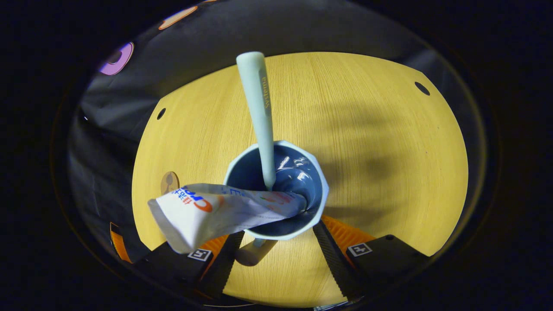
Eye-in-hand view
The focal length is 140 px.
Q: What's the depth to point (335,125)?
A) 3.6 in
B) 1.7 in
C) 7.9 in
A: C) 7.9 in
Q: In terms of distance from the camera, does point (192,102) exceed point (377,82)?
A) No
B) Yes
A: B) Yes
Q: Camera-to-point (173,113) range?
A) 28.3 in
B) 13.1 in
A: B) 13.1 in
